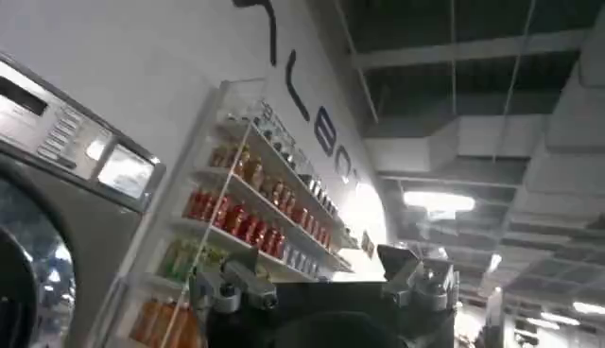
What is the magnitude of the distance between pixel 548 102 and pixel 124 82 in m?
4.715

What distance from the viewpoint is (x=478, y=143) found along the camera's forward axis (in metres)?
4.917

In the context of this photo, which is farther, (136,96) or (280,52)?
(280,52)

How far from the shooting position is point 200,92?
6.322 ft

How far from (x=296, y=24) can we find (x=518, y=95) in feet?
10.584

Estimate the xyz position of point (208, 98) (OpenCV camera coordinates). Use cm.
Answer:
(-62.3, -51.8, 199.0)

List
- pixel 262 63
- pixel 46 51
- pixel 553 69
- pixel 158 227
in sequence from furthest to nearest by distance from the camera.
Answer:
pixel 553 69
pixel 262 63
pixel 158 227
pixel 46 51

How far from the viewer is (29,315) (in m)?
0.540

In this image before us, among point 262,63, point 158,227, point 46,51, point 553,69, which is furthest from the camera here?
point 553,69

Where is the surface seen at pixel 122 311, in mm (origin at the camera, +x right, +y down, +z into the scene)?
(-922, 657, 1556)

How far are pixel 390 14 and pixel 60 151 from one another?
14.017ft

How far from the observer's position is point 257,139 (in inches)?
76.73

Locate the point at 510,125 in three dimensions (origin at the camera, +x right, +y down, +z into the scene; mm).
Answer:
(2834, -760, 4295)

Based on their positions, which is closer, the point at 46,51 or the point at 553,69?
the point at 46,51

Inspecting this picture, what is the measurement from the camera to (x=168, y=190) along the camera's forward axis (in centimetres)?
178.7

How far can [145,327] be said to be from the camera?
158.4 cm

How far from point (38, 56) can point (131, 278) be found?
42.75 inches

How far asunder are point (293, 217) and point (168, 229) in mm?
1192

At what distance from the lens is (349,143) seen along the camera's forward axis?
4.457m

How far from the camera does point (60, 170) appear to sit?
1.781 feet

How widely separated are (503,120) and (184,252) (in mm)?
4391

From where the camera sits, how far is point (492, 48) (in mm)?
3313

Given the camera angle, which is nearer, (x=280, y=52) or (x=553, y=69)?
(x=280, y=52)
